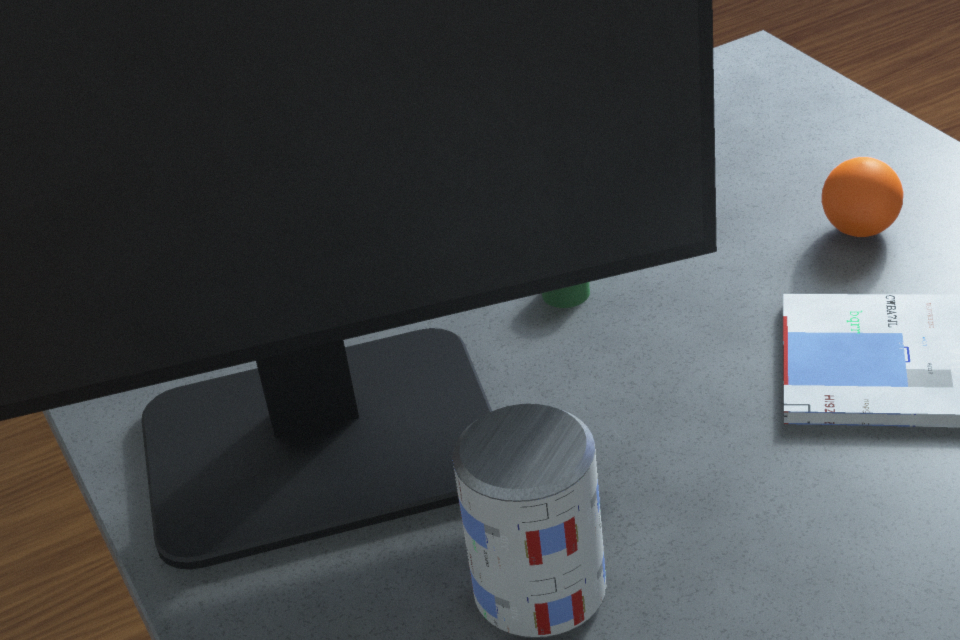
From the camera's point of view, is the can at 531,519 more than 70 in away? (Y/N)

N

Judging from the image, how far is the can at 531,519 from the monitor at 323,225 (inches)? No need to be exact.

9 in

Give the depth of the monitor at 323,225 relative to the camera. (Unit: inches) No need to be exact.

34 in

